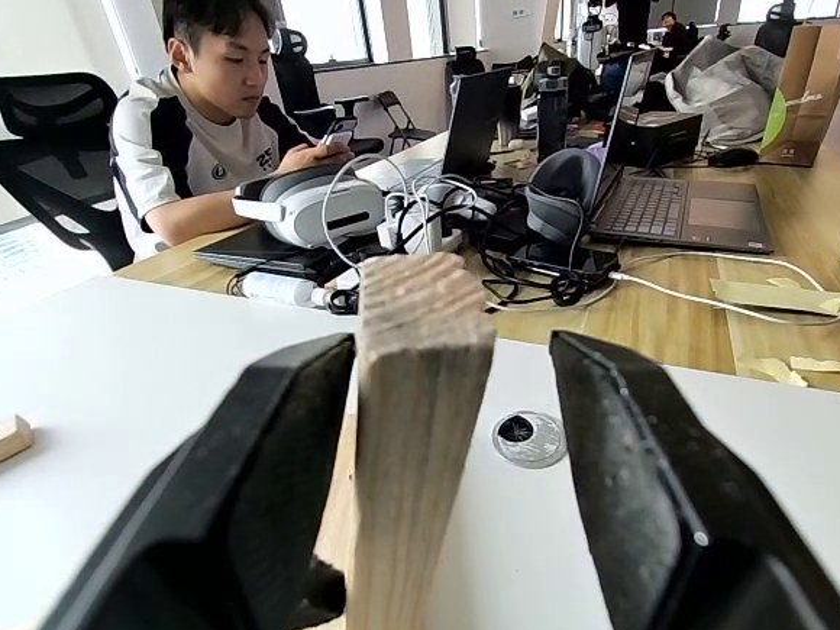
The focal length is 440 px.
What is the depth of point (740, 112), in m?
1.164
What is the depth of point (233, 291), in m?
0.623
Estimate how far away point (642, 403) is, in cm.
6.6
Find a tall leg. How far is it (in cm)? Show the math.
Location: (417, 493)
Edge pixels: (357, 443), (470, 447)
Size in the image = sqrt((470 - 357)^2 + (447 - 443)^2) = 113 px
Actual size: about 2.5 cm
Depth = focal length * actual size / size in the image = 440 * 2.5 / 113 = 9.7 cm
